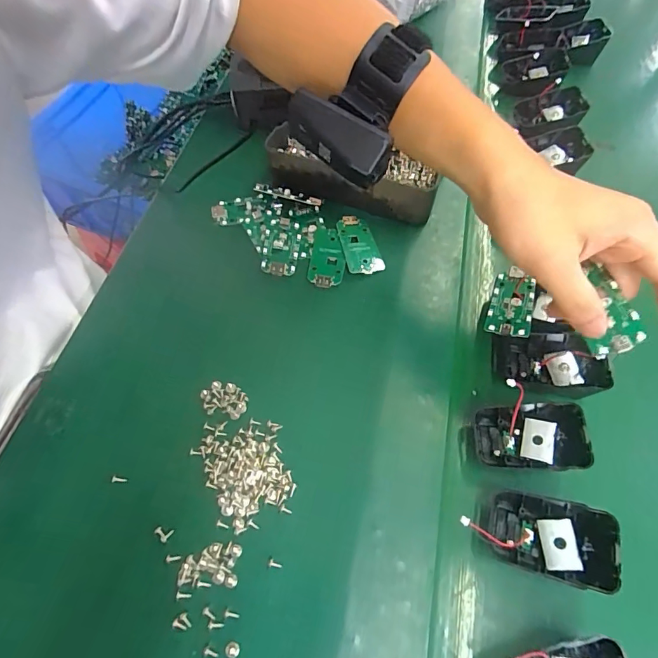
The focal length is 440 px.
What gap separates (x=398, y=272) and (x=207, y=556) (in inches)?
9.97

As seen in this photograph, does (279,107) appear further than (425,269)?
Yes

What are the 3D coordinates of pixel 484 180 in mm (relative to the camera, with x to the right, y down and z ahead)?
(91, -87, 252)

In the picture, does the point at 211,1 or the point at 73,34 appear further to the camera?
the point at 211,1

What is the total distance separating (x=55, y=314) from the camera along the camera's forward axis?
1.196 feet

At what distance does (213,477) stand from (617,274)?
28.7 centimetres

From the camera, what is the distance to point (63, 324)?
366mm

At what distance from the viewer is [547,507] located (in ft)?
0.936

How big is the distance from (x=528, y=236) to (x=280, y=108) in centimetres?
31.2

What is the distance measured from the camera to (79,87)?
59.4cm

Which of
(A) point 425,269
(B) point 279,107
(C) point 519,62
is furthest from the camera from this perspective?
(C) point 519,62

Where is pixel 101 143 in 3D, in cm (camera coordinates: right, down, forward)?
(-38.9, -32.0, 75.9)

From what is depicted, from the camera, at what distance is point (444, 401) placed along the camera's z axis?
33.4cm

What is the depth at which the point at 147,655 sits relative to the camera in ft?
0.865

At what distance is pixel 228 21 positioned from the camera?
260 millimetres

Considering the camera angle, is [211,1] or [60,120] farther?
[60,120]

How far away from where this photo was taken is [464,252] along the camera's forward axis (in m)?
0.397

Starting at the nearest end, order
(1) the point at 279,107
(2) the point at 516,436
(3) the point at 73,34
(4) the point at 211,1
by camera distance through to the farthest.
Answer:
(3) the point at 73,34 → (4) the point at 211,1 → (2) the point at 516,436 → (1) the point at 279,107

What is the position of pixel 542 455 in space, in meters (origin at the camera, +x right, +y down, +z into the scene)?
(0.143, 0.084, 0.296)

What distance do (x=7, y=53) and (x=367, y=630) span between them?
1.195 feet

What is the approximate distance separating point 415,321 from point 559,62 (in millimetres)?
375

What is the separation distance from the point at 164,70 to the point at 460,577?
38.2 centimetres

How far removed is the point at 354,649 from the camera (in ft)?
0.839
